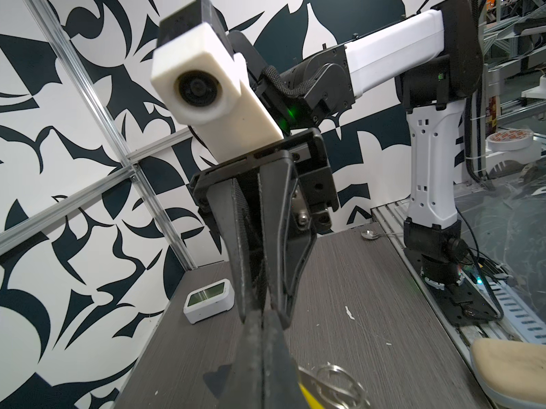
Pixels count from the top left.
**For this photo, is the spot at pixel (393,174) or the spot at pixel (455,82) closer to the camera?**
the spot at pixel (455,82)

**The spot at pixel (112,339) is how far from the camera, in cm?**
approximately 58.9 cm

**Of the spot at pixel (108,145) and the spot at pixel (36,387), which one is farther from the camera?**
the spot at pixel (108,145)

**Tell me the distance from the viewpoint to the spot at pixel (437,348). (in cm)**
approximately 40.8 cm

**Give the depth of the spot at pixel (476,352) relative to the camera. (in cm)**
approximately 34.8 cm

